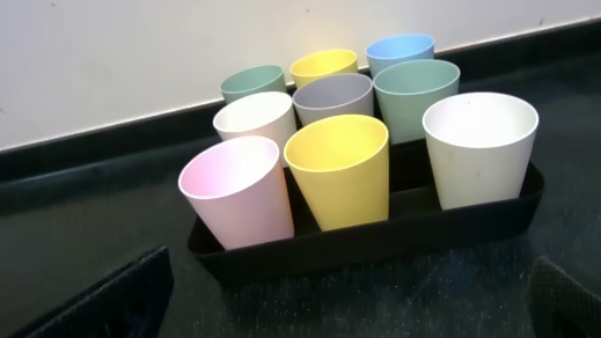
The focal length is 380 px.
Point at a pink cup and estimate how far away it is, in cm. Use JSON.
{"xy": [240, 190], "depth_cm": 24.6}
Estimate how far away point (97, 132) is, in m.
0.518
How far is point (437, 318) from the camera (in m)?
0.236
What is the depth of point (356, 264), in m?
0.289
